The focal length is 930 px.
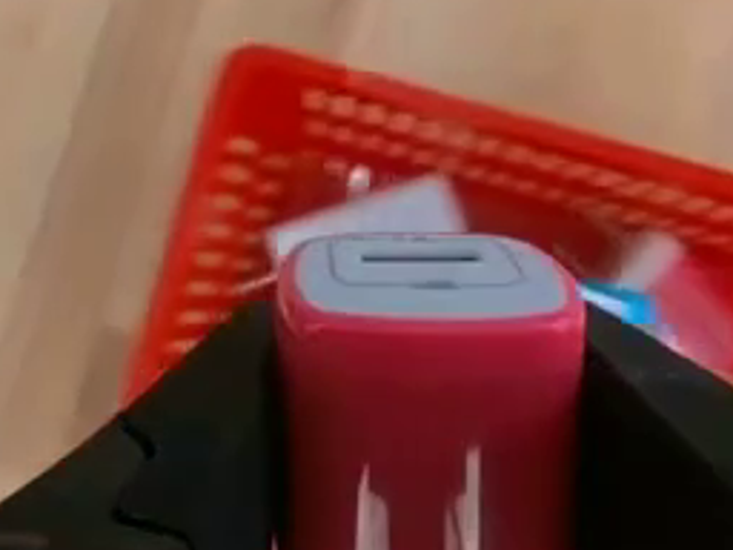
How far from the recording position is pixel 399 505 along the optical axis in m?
0.086

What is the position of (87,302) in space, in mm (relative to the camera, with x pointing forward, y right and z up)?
(271, -81, -8)

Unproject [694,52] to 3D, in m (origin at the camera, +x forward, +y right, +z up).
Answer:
(0.258, 0.091, 0.062)

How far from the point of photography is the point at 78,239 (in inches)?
10.65

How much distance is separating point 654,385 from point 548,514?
0.053 feet

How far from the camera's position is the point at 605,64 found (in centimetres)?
25.9

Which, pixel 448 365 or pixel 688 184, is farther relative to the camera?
pixel 688 184

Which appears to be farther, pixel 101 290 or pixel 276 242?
pixel 101 290

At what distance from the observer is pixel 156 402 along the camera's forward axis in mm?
78

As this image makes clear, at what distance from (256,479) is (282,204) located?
181mm

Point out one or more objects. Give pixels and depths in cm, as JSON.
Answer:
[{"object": "pink-red charger", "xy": [428, 442], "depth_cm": 8.5}]

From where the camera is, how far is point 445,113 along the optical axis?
212mm

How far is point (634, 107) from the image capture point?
0.259 m

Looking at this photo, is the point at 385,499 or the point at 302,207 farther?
the point at 302,207

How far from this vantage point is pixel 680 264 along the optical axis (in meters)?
0.229

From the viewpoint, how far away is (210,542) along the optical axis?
0.067 m

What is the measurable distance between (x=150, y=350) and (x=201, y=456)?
0.152 meters

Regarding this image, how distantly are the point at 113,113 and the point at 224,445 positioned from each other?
21.5cm
